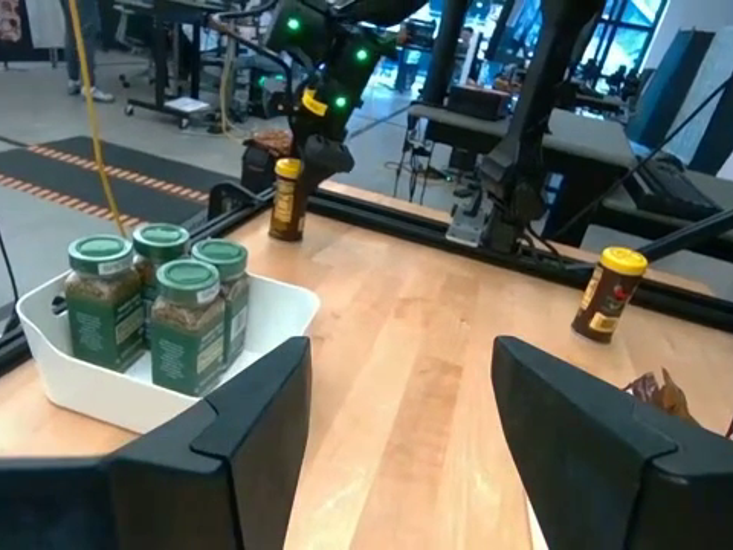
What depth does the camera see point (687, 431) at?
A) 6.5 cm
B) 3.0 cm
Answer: A
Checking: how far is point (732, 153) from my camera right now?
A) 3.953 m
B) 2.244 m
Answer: A
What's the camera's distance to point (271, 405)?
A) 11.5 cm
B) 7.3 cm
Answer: B
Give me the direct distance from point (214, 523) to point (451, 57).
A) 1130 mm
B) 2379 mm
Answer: A
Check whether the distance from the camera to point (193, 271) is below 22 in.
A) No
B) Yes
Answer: B
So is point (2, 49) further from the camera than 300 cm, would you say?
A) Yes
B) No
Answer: A
